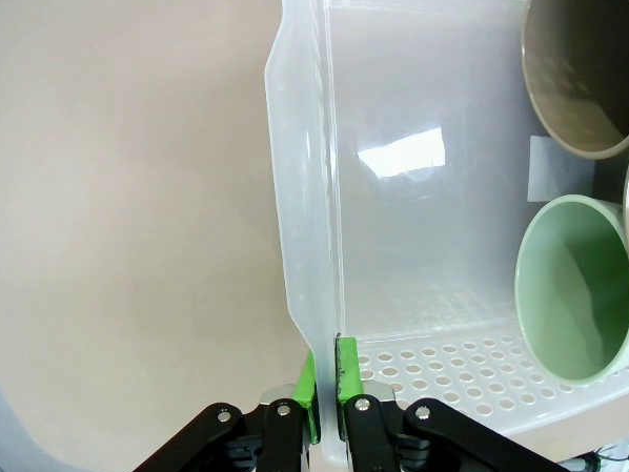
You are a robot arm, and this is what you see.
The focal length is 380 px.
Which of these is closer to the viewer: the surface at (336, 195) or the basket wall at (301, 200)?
The basket wall at (301, 200).
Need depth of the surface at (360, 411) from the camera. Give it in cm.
9.6 cm.
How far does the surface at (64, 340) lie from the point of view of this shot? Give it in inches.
10.6 in.
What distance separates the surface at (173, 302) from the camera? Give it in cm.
24.3 cm.
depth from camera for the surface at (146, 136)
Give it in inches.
8.1 in.
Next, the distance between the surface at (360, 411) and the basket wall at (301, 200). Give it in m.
0.060 m.
